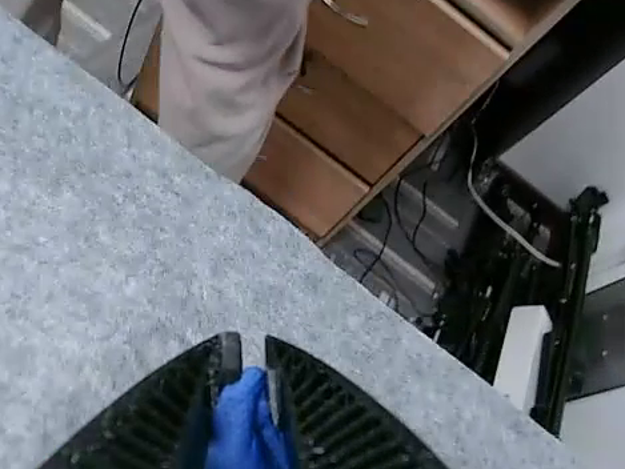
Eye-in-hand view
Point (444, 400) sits 0.344 meters from the camera.
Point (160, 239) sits 0.323 meters from the camera.
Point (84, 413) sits 0.264 meters from the camera.
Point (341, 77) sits 0.879 meters from the camera.
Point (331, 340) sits 0.333 meters from the camera.
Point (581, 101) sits 1.212 meters from the camera.
